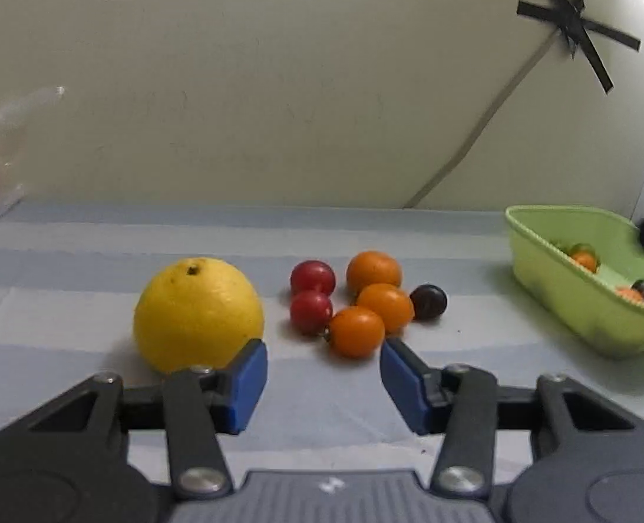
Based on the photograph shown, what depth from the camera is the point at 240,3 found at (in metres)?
0.38

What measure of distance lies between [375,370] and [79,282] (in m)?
0.22

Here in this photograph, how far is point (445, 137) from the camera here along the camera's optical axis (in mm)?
490

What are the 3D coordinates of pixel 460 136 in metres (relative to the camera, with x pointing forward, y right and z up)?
(0.493, 0.165, 0.148)

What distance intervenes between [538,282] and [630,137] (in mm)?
433

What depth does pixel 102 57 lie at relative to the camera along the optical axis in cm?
36.8

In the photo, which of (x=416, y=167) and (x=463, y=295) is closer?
(x=463, y=295)

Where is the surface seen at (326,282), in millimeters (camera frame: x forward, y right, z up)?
(292, 3, -14)

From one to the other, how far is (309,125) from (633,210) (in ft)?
1.91

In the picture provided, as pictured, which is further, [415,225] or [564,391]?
[415,225]

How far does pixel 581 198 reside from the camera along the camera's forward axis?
1.899ft

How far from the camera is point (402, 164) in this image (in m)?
0.49

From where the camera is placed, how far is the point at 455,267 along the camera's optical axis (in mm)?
376

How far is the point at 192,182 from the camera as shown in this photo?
1.490ft

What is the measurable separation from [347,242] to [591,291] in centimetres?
21.7

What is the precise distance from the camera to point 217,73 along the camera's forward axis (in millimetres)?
406

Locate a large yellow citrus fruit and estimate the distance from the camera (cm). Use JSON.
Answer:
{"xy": [197, 314], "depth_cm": 20.1}

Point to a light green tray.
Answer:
[610,284]

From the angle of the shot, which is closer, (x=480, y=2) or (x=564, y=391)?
(x=564, y=391)

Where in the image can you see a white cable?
[486, 119]
